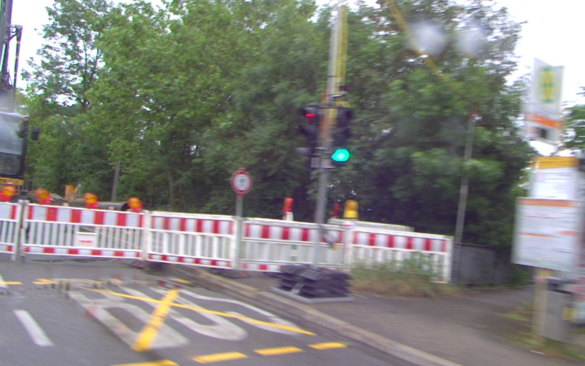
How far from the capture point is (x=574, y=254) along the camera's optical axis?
5.19 m

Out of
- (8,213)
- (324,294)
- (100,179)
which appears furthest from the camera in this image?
(100,179)

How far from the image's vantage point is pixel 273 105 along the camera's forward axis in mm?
15136

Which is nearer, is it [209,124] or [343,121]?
[343,121]

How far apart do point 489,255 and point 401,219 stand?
7.59 ft

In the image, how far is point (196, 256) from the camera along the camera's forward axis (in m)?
11.1

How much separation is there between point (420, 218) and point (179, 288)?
5.73 meters

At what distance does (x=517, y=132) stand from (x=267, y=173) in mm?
7996

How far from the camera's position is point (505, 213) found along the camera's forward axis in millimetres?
12068

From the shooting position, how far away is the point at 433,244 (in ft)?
31.4

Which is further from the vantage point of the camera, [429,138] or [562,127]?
[429,138]

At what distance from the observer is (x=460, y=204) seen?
10.2 metres

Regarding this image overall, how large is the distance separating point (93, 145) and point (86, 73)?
901 cm

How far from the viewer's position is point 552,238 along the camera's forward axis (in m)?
5.43

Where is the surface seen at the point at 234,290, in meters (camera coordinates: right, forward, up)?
(-1.01, 8.34, -1.82)

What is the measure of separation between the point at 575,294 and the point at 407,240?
13.2ft

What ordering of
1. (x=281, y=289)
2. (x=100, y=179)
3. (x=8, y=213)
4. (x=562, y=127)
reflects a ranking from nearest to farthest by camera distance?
(x=562, y=127)
(x=281, y=289)
(x=8, y=213)
(x=100, y=179)

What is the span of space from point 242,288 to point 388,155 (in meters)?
4.59

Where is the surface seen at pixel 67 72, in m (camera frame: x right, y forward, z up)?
(-14.88, 34.42, 7.04)

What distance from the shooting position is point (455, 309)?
306 inches

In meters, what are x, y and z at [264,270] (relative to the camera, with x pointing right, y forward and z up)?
(-0.52, 9.14, -1.63)

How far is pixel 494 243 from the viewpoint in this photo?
1078cm

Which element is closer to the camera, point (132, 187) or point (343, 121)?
point (343, 121)
